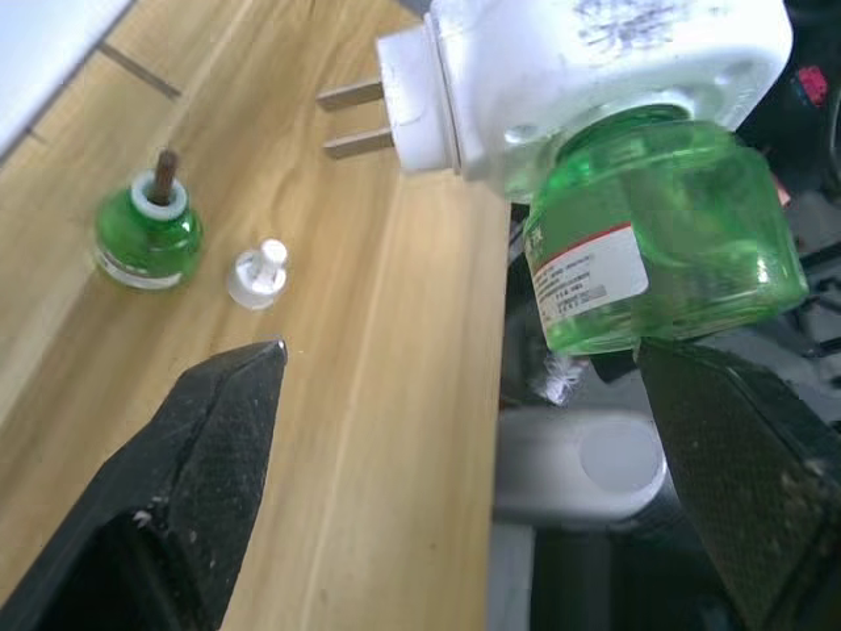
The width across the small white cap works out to 1 inch.
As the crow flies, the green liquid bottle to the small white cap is 8 inches.
